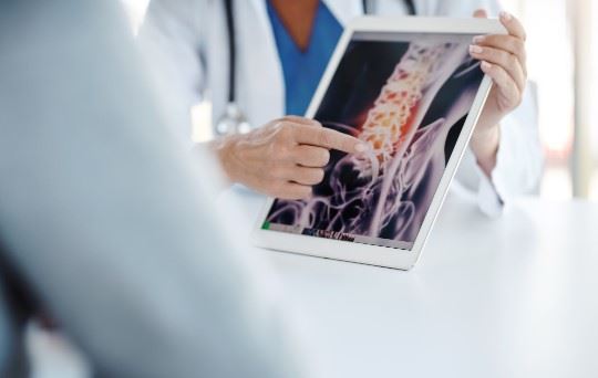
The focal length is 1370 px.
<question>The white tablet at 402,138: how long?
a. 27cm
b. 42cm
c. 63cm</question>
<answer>a</answer>
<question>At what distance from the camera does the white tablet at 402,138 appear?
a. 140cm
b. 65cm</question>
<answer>a</answer>
